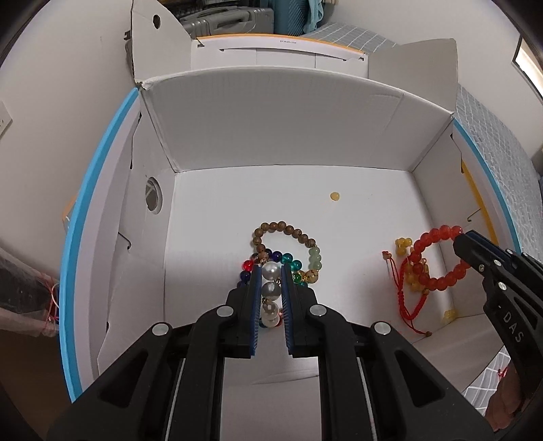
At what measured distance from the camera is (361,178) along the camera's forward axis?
0.236 metres

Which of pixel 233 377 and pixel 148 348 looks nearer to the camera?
pixel 148 348

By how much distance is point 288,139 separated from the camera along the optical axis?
19.8cm

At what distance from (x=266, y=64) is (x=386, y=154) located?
0.256 meters

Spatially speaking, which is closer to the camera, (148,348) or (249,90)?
(148,348)

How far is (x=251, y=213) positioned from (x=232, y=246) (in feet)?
0.123

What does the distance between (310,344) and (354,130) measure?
20.2cm

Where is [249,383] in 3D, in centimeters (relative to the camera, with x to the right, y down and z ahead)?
(-1.8, 13.8, 14.0)

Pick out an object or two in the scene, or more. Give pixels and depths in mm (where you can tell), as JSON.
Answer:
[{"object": "open white cardboard box", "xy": [271, 135], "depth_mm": 191}, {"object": "brown wooden bracelet", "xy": [281, 226]}, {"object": "red cord", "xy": [407, 305]}, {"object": "loose yellow bead", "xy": [335, 196], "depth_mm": 220}, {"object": "multicoloured bead bracelet", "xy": [288, 258]}]

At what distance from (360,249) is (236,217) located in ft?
0.421

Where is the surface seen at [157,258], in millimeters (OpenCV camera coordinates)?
(-100, 32, 165)

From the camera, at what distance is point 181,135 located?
0.571 ft

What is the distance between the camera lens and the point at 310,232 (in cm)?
20.0

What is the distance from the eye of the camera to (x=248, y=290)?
0.093 metres

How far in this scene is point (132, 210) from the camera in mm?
126

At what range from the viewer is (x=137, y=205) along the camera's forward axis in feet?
0.444

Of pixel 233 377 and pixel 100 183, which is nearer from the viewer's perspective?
pixel 100 183

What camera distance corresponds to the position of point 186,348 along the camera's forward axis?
0.198 feet
